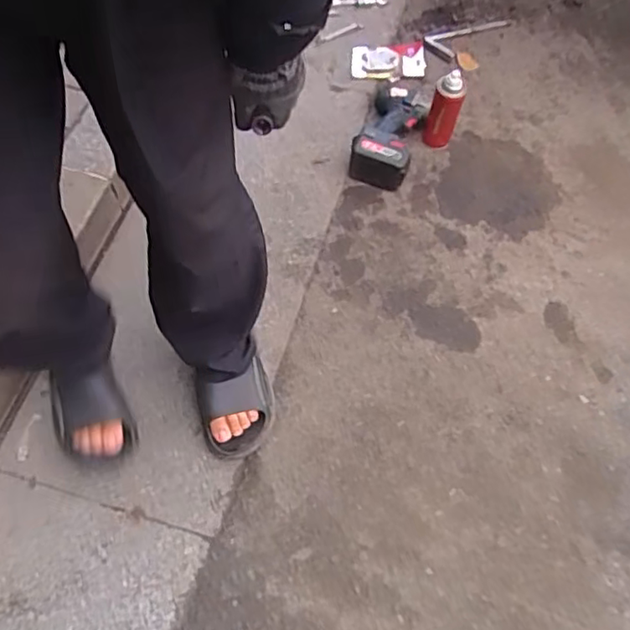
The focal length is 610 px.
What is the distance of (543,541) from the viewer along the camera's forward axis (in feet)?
3.057

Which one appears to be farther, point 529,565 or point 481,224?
point 481,224

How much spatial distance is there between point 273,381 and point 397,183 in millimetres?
468

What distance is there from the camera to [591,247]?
119.2 centimetres

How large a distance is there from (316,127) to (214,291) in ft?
2.231

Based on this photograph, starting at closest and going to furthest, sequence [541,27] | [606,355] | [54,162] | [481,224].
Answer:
[54,162]
[606,355]
[481,224]
[541,27]

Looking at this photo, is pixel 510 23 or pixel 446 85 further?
pixel 510 23

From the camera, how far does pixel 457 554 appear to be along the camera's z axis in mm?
923

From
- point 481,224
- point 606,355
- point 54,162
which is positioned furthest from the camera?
point 481,224

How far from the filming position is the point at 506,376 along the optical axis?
1.062 metres

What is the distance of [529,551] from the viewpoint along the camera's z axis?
0.923 m

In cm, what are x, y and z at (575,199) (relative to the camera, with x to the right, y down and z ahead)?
(52.6, -23.3, 122.8)

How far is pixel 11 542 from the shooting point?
92.6 cm

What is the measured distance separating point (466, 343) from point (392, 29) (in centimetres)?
85.6

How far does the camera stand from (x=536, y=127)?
4.424 ft

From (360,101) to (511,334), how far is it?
2.054ft

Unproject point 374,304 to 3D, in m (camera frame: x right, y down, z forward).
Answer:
(0.109, -0.019, 1.120)

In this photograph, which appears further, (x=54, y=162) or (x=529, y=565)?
(x=529, y=565)

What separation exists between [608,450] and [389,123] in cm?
76.6

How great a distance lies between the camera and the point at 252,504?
0.945 m

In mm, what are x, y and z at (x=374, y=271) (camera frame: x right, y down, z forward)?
(112, -84, 1154)

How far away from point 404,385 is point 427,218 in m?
0.366

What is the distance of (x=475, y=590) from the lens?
2.944 feet
